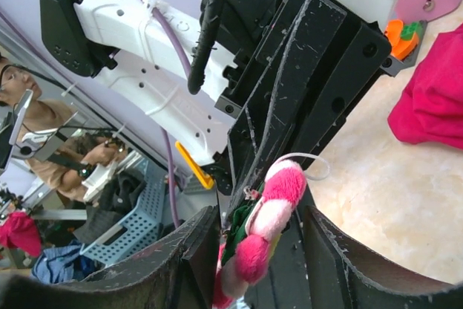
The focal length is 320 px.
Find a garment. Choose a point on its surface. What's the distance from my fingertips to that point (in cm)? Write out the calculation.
Where the fingertips would meet: pixel (259, 212), depth ≈ 14.9 cm
Garment: pixel (17, 232), depth ≈ 233.0 cm
Forward = object depth - fingertip depth = 233.0 - 14.9 = 218.1 cm
Right of the fingertips ≈ -183.9 cm
Down from the fingertips ≈ 45.6 cm
Distance = √(forward² + right² + down²) = √(218.1² + (-183.9)² + 45.6²) = 288.9 cm
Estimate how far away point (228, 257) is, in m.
0.131
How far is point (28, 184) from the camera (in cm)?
318.2
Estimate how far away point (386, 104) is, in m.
0.551
